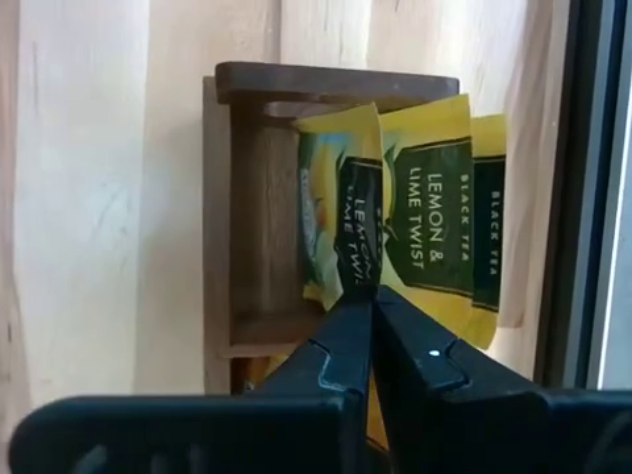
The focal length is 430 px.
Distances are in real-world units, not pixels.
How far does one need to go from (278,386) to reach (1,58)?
6.71 inches

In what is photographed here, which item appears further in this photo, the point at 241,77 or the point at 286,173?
the point at 286,173

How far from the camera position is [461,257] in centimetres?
11.7

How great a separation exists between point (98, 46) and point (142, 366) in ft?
0.411

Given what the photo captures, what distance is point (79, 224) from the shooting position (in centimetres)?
16.8

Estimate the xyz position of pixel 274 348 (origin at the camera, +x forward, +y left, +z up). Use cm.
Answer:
(13.2, 1.3, -3.4)

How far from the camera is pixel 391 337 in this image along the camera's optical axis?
81 mm

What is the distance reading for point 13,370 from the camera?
16.8cm

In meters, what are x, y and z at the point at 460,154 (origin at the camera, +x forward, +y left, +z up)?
(0.114, -0.039, 0.022)

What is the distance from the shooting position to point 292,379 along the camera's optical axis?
0.061m

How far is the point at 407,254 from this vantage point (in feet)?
0.414

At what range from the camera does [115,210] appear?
6.67 inches

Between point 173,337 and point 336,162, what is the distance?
10.6 centimetres

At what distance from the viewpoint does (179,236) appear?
0.572 feet

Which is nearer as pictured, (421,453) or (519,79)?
(421,453)

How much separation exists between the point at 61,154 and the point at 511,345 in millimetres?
211

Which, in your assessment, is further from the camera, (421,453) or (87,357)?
(87,357)

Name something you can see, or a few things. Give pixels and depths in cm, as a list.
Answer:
- brown wooden tray (248, 212): 17.5 cm
- yellow-green lemon tea sachet (345, 224): 11.4 cm
